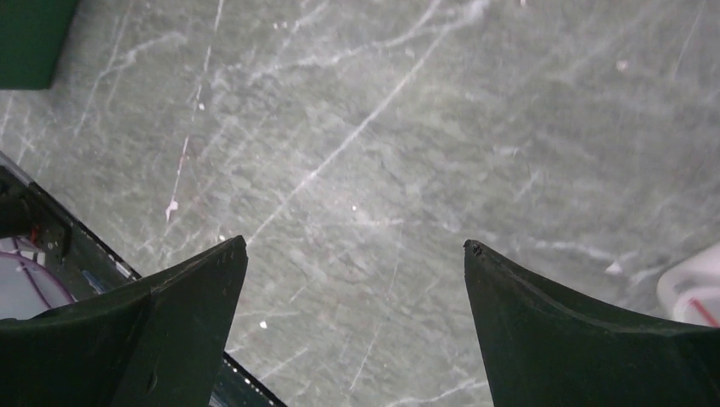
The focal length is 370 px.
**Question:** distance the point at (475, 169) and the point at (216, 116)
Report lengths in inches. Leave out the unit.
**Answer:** 10.5

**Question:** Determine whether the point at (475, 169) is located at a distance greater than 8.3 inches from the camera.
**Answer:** yes

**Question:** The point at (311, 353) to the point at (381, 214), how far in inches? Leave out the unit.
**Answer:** 6.9

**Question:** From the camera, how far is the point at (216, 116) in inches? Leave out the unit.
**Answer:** 15.0

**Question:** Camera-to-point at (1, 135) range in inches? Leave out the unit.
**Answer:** 22.8

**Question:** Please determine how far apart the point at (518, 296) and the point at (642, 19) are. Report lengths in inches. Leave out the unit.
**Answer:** 9.0

